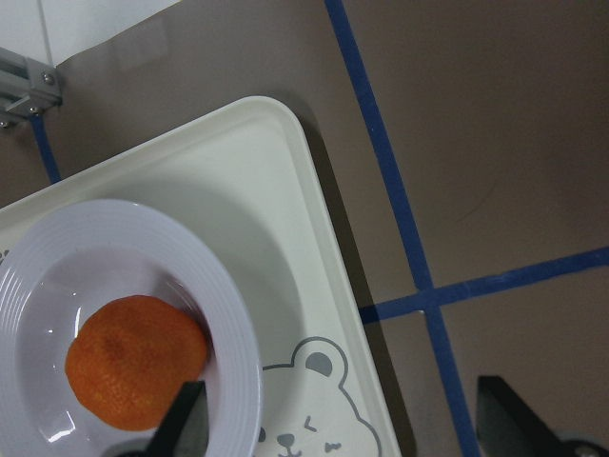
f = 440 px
- To line the hand up with the plate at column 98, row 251, how far left or right, and how far up or down? I need it in metres. A rough figure will do. Answer in a sentence.
- Translate 0.14 m to the left and 0.03 m up.
- To line the hand up with the tray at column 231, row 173, how far left or right, and how far up or down? I need it in metres. A rough figure will do. Answer in a sentence.
- Translate 0.06 m to the left and 0.08 m up.
- how far is the orange away from the gripper tips
I need it in metres. A rough figure will do. Tell me briefly.
- About 0.13 m.
- How far must I push the gripper forward so the fingertips line up with the plate? I need it in metres. A rough figure will do. Tell me briefly.
- 0.12 m along the approach axis.
